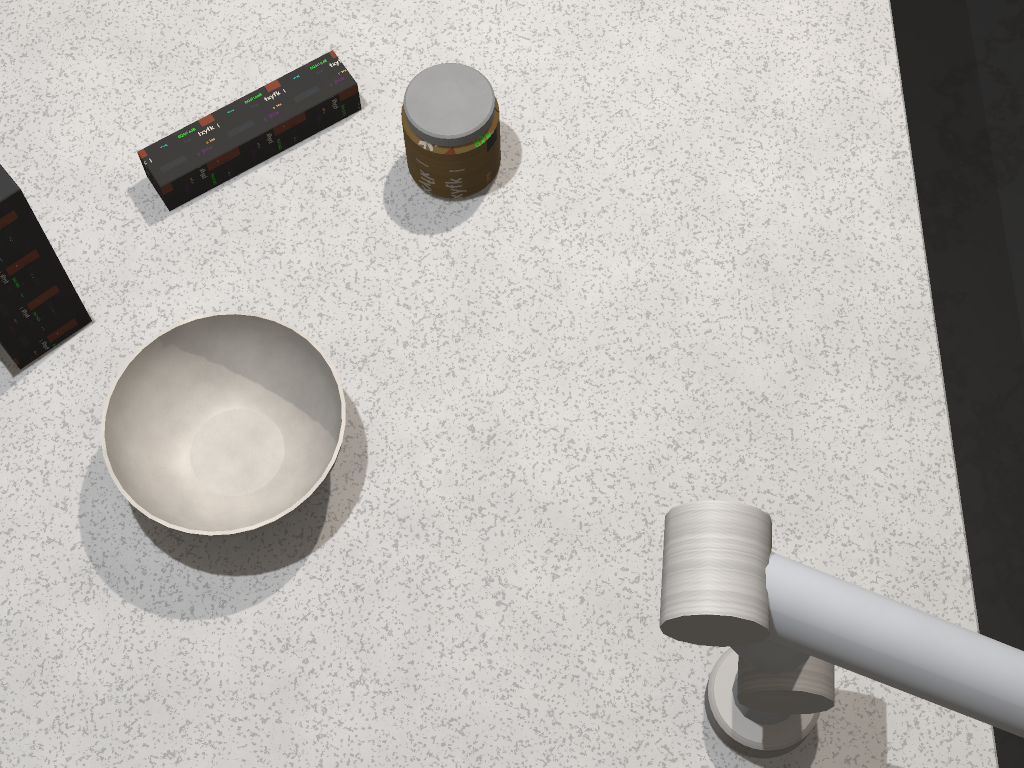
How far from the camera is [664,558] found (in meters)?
0.945

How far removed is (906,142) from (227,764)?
30.51 inches

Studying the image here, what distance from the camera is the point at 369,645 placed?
122.6cm

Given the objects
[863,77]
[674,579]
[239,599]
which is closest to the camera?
[674,579]

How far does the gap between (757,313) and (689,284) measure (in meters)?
0.062

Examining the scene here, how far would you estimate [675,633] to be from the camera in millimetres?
941

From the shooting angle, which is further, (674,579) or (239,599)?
(239,599)

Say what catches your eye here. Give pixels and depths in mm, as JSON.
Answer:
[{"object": "jar", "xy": [451, 130], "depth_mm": 1310}, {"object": "box", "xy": [250, 130], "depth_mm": 1378}]

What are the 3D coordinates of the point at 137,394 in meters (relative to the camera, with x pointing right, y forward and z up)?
(-0.296, 1.272, -0.008)

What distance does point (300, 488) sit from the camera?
1260 millimetres

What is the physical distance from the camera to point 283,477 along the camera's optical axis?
1.279 m

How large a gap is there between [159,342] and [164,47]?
33.9 cm

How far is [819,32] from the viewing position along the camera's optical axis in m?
1.463

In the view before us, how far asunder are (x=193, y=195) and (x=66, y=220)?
0.111 meters

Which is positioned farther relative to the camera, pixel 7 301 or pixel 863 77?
pixel 863 77

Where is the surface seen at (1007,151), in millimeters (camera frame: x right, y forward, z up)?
(685, 2228, 322)

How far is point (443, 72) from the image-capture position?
1335 mm

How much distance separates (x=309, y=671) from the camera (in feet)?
3.995
